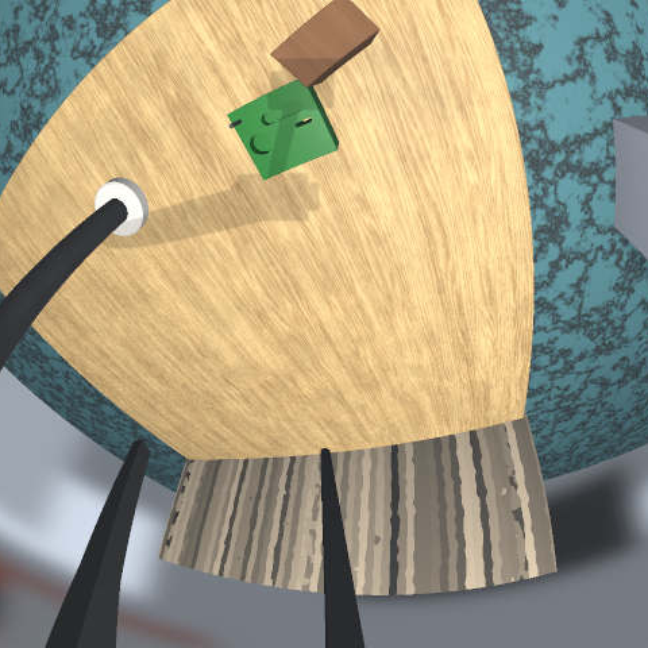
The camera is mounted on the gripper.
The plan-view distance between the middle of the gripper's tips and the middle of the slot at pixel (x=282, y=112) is 3.0in.
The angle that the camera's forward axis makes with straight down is 44°.
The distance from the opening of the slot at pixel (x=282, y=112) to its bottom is 0.5in.
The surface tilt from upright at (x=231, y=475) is 0°.
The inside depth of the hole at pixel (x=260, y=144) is 0.6in.
